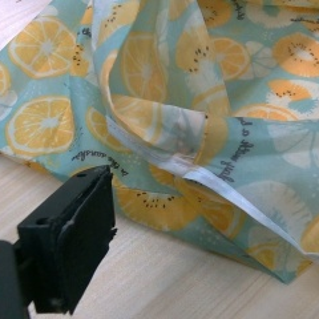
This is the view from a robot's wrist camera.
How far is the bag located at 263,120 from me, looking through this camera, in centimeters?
12.3 centimeters
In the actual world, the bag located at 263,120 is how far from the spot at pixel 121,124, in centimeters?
6.3 centimeters
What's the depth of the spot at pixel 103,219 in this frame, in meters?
0.091 meters
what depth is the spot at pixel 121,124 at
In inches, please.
5.1 inches
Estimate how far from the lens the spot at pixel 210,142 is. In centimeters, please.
11.7 centimeters
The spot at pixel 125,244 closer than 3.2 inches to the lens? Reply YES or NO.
NO
